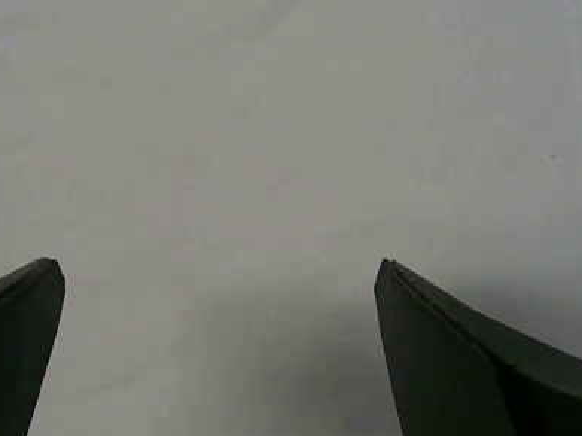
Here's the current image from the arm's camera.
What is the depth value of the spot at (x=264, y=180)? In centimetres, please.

24.4

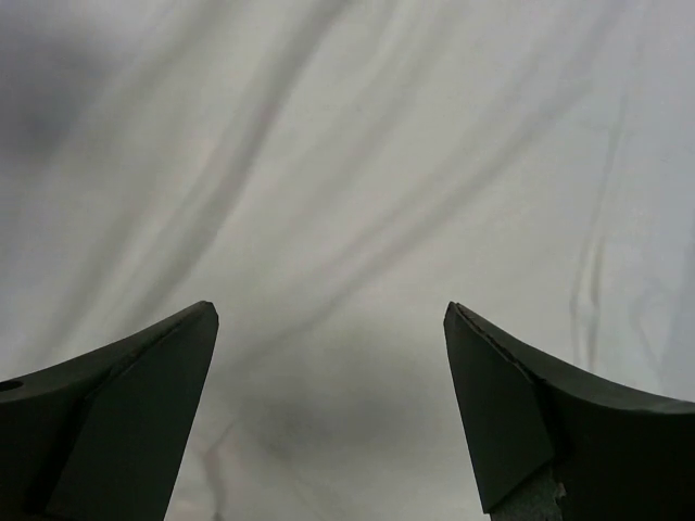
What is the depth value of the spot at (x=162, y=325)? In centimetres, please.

11.8

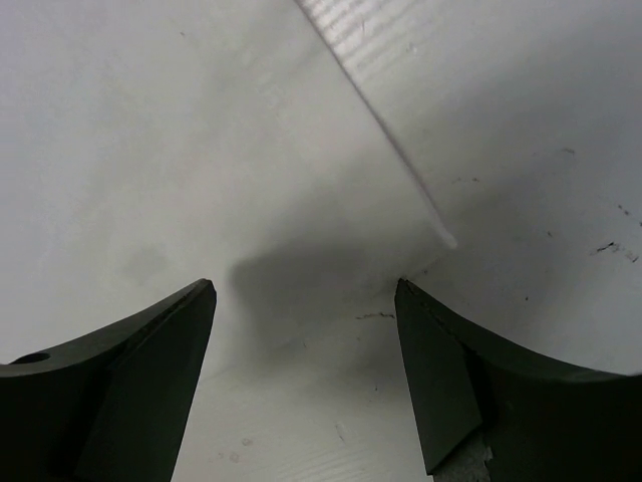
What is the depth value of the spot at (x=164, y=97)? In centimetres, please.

14.0

